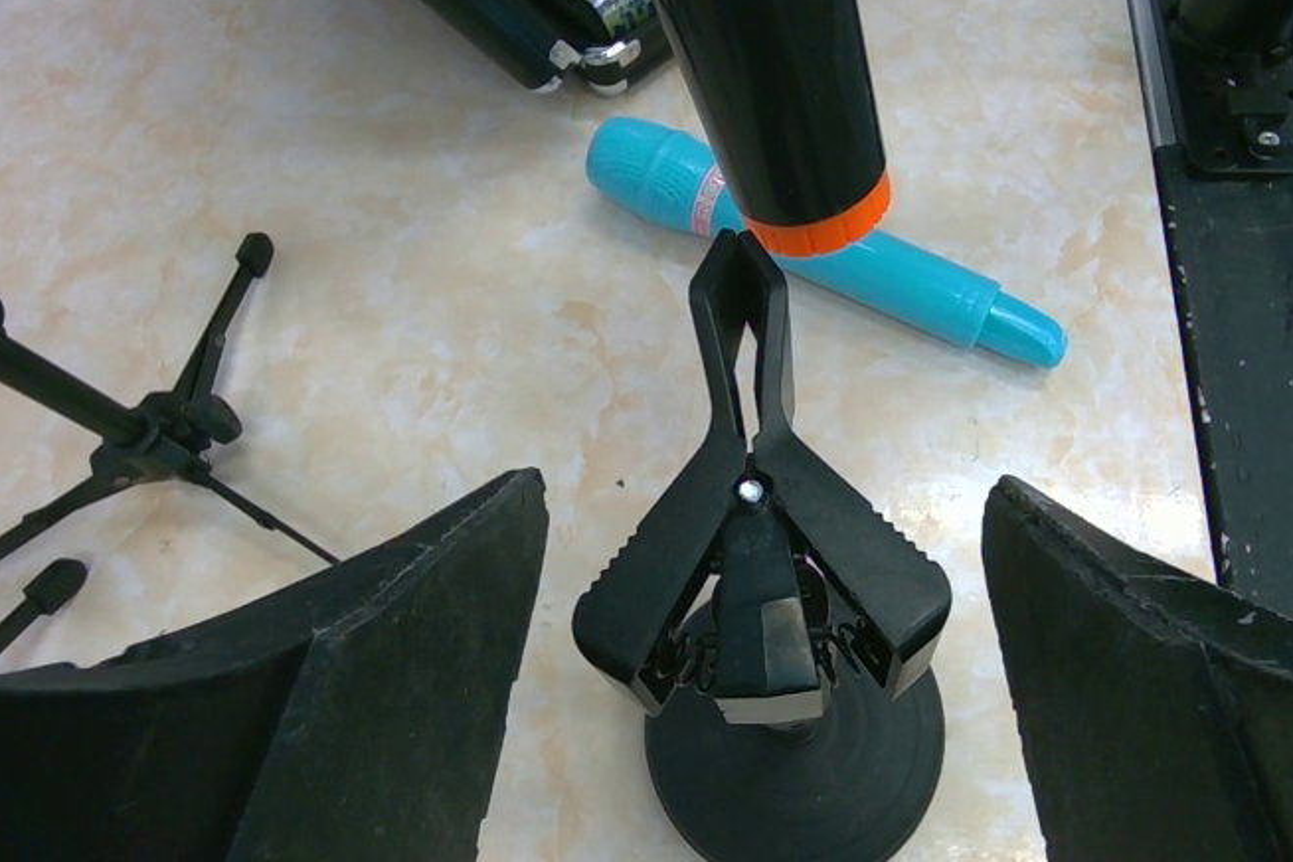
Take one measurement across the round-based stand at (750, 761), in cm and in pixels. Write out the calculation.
Real size ≈ 10.6 cm
Opposite edges: (647, 761), (942, 761)
Apparent size = 942 - 647 = 295 px
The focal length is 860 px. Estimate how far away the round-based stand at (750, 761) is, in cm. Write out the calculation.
Depth = focal length · real size / apparent size = 860 · 10.6 / 295 = 30.9 cm
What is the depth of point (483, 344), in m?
0.402
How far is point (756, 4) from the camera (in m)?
0.134
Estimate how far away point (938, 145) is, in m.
0.441
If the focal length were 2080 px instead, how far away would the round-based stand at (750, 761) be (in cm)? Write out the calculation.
Depth = focal length · real size / apparent size = 2080 · 10.6 / 295 = 74.7 cm
